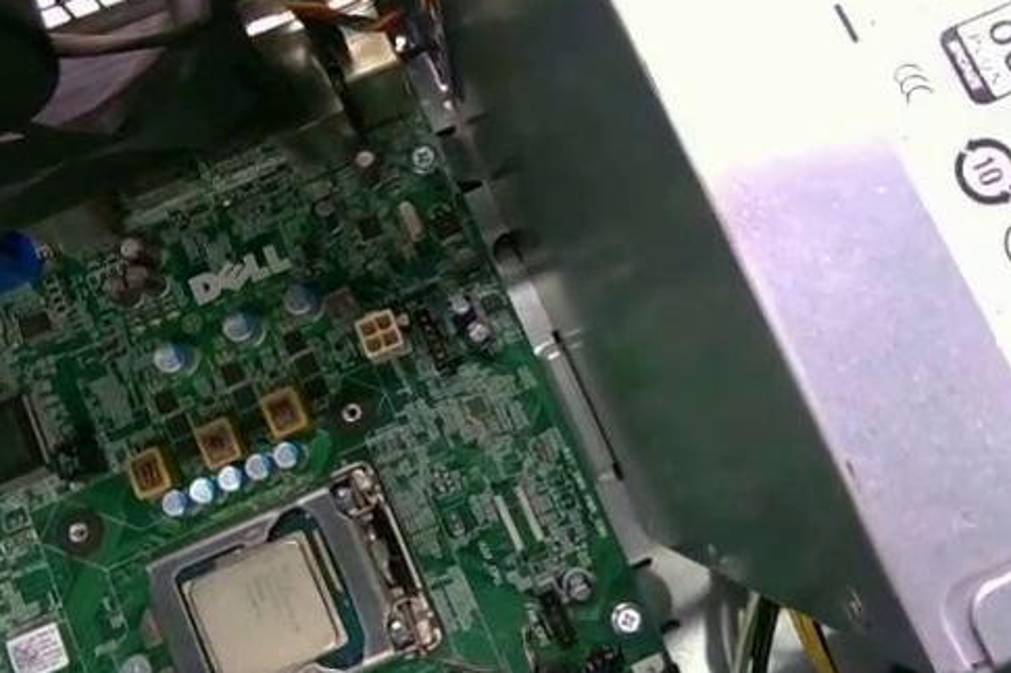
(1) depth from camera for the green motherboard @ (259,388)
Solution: 21.6 cm.
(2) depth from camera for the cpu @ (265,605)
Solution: 20.3 cm.
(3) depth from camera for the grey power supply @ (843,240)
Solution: 7.9 cm.
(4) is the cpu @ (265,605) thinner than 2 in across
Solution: yep
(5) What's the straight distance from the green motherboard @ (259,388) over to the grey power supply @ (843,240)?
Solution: Roughly 17.1 cm in a straight line.
